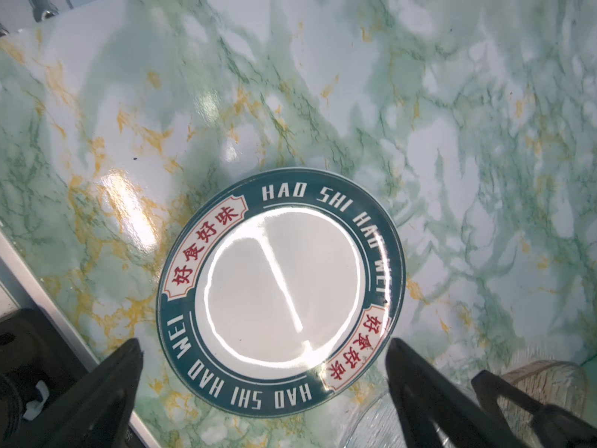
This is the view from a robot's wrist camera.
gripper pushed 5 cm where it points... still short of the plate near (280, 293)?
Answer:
yes
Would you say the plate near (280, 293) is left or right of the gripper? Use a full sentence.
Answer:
From the hand's current position, the plate near (280, 293) is to the right.
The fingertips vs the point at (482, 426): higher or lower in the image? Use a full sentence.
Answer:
The fingertips are higher in the image.
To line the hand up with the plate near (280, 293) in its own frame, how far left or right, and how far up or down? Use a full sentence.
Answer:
To line the gripper up with the plate near (280, 293) in its own frame, it should move 1.6 cm to the right and 5.5 cm down.
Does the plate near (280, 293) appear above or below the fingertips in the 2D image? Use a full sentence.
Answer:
The plate near (280, 293) appears above the fingertips in the 2D image.
